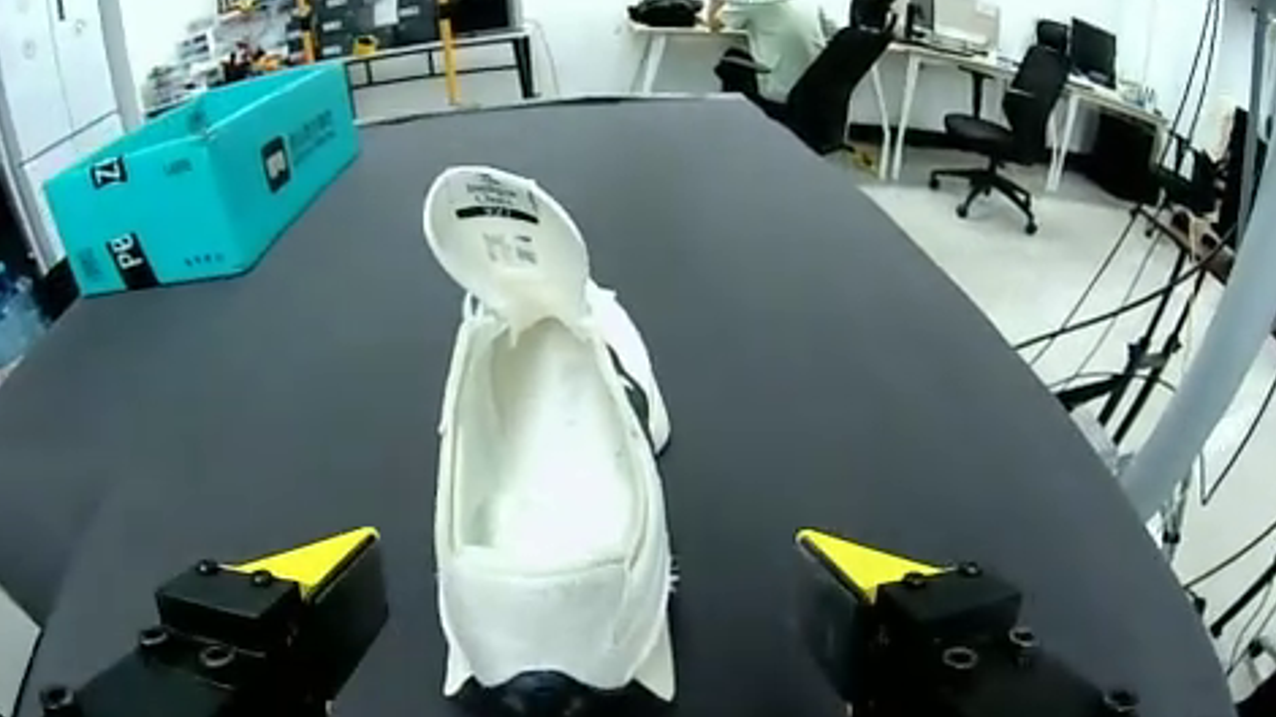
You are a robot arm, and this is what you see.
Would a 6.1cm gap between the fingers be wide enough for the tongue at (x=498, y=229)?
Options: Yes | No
Yes
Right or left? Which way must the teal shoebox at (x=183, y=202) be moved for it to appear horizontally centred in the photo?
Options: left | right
right
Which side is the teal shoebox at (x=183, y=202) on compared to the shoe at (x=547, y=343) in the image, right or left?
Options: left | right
left
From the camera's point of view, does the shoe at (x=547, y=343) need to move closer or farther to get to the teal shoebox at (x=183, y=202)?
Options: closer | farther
farther
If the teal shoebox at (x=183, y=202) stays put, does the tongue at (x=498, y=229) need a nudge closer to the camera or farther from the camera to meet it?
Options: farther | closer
farther
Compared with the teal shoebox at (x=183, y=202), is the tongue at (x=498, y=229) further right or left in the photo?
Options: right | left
right
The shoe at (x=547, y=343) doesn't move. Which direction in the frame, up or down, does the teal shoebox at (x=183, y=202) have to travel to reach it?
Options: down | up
down
